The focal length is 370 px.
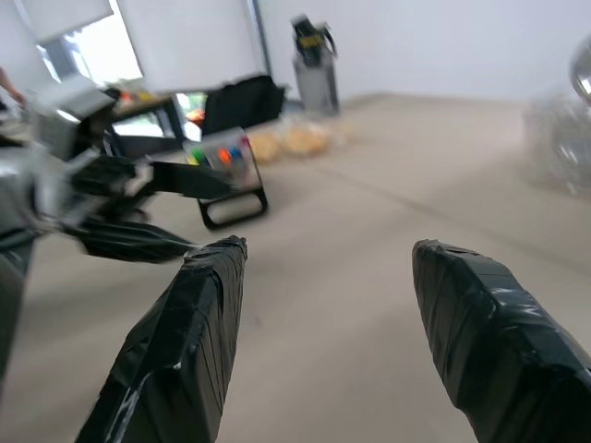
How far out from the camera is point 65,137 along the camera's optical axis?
0.797 ft

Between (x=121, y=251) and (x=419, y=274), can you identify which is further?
(x=121, y=251)

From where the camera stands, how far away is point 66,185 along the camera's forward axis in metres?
0.251

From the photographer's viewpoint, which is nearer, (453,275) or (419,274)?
(453,275)

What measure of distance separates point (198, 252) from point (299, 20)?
2.389ft

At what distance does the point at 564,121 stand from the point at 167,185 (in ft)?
1.143

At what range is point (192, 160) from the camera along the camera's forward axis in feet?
1.267

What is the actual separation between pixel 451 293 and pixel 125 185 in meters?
0.254

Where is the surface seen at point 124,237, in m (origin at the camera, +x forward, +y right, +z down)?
(0.252, -0.117, 0.011)

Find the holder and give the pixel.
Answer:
(231, 176)

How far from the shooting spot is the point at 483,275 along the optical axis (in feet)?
0.231

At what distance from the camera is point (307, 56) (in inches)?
27.87

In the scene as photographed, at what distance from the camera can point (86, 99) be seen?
0.815 ft

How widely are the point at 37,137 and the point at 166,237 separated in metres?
0.113

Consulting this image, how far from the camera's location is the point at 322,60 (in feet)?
2.322

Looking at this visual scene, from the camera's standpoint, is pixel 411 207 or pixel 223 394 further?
pixel 411 207

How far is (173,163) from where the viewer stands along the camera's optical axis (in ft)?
0.965

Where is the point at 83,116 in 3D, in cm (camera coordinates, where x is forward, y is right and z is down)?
(24.3, -14.1, -7.1)
